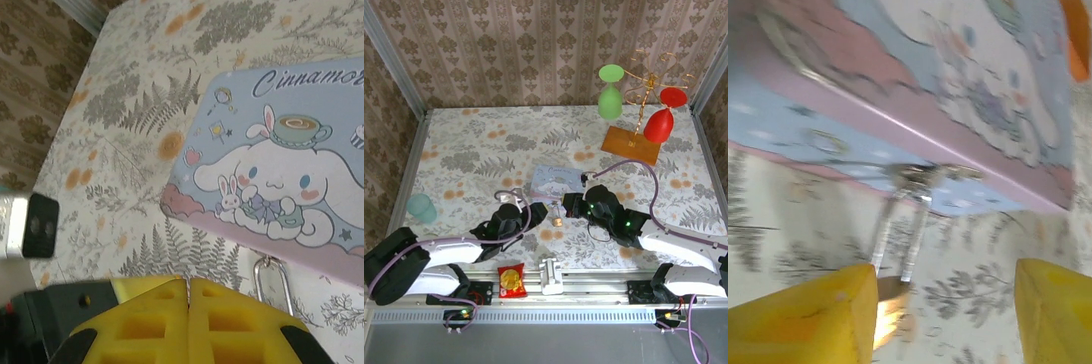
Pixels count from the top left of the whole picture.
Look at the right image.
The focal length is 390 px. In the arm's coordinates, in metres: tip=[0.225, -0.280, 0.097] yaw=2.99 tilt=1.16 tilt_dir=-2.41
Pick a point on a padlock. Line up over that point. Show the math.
Padlock: at (892, 312)
Where the gripper would land: (762, 280)
Offset right in the image ≈ 0.047 m
Offset up in the image ≈ -0.013 m
Image right, in the arm's axes = (cos(yaw), sin(yaw)) = (cos(2.99), sin(2.99)) = (-0.989, 0.151)
Image up, in the arm's axes = (-sin(yaw), cos(yaw)) = (-0.151, -0.989)
Move = offset right × image right + offset up × image up = 0.047 × (-0.989, 0.151) + (-0.013) × (-0.151, -0.989) = (-0.045, 0.020) m
Target = tip + move = (0.225, -0.280) + (-0.045, 0.020) = (0.180, -0.260) m
Length of the move = √((-0.045)² + 0.020²) = 0.049 m
Lined up before moving (within 0.02 m)? 0.049 ≥ 0.02, so no
